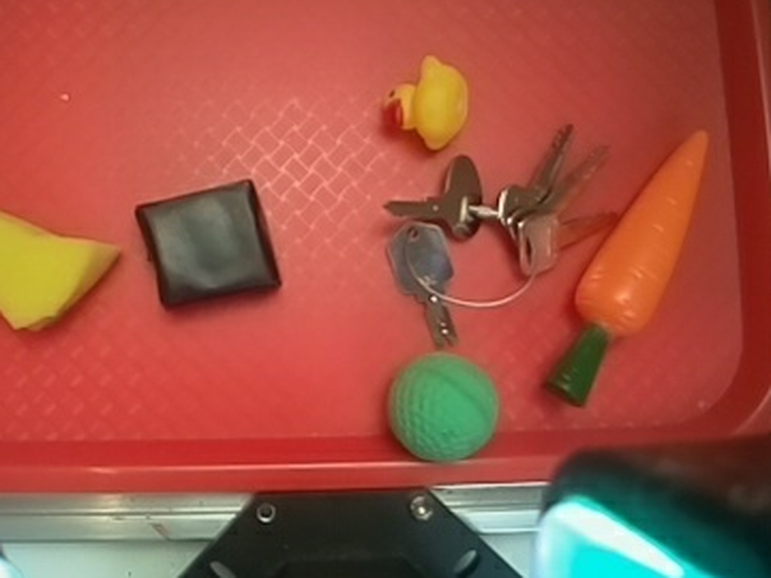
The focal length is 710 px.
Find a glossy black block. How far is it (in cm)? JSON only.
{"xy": [206, 242], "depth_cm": 28.9}
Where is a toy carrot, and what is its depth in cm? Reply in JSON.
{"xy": [635, 242], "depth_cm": 29.1}
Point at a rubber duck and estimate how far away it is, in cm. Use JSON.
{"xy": [435, 103], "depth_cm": 29.3}
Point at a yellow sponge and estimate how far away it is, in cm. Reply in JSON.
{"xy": [20, 260], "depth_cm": 28.6}
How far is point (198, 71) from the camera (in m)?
0.309
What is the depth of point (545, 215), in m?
0.300
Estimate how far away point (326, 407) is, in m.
0.299
